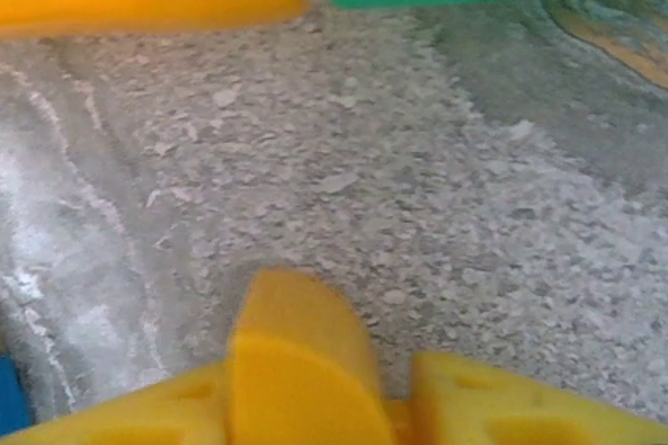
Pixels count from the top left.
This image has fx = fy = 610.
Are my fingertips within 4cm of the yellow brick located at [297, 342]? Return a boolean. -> True
